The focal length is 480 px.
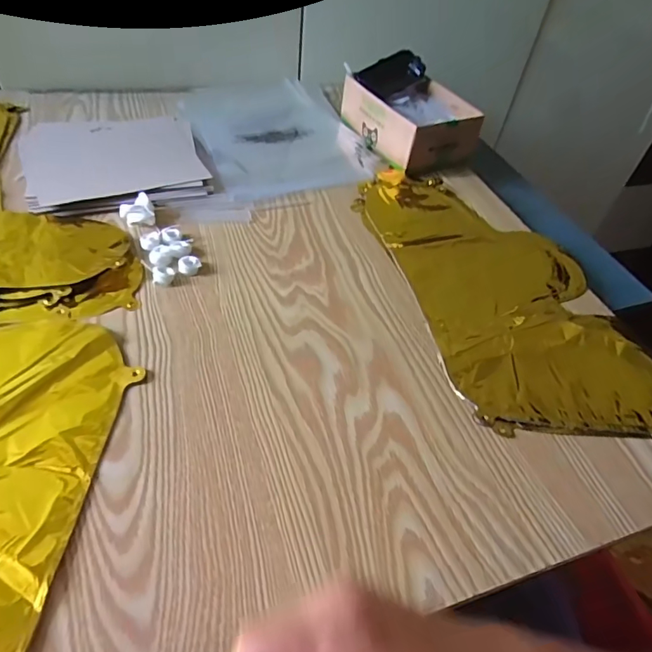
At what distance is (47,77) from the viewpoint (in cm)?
75.4

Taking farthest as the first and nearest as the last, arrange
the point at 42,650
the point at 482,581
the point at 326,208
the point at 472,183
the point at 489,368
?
the point at 472,183, the point at 326,208, the point at 489,368, the point at 482,581, the point at 42,650

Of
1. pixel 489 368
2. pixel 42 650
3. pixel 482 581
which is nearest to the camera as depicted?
pixel 42 650

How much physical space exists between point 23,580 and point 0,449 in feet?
0.34

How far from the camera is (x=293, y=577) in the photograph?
1.019ft

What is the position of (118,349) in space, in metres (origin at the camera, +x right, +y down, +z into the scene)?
(-0.182, 0.021, 0.421)

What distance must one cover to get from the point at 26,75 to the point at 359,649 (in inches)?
35.21

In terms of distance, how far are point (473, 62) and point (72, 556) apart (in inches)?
44.66

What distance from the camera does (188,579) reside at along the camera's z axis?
30.4cm

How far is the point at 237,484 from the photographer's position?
0.35 meters

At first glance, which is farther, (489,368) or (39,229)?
(39,229)

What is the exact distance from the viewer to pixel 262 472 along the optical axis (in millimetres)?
358

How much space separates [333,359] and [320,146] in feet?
1.31

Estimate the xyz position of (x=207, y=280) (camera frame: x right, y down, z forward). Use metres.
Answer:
(-0.123, -0.047, 0.495)

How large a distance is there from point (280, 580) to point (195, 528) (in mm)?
67

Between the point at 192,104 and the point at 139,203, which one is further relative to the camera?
the point at 192,104

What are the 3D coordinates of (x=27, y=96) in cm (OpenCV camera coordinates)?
(-45.1, -34.8, 72.5)

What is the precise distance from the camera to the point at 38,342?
42.0cm

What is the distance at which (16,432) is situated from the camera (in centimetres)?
36.0

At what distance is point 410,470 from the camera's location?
0.37 m

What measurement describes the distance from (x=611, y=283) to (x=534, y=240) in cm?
12.9

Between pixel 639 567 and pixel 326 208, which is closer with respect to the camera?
pixel 326 208

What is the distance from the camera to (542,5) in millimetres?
898
